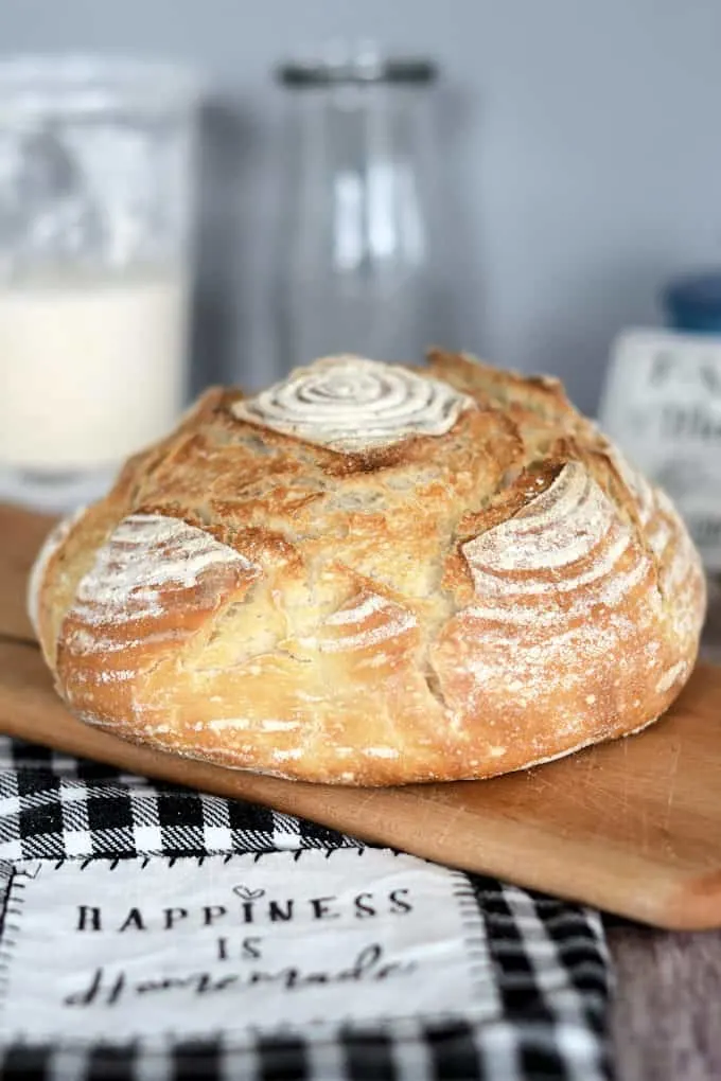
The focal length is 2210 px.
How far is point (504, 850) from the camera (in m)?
0.681
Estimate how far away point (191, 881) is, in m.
0.681
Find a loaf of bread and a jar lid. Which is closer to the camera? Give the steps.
Loaf of bread: pixel (376, 579), depth ≈ 71.2 cm
Jar lid: pixel (356, 69), depth ≈ 98.1 cm
Depths: 71.2 < 98.1
Answer: loaf of bread
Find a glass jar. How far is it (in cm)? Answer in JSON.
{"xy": [357, 210], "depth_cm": 101.9}
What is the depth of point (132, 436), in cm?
104.3
